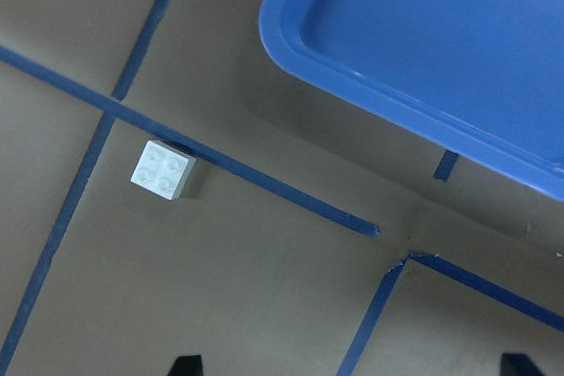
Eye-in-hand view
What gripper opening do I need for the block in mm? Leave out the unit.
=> 32
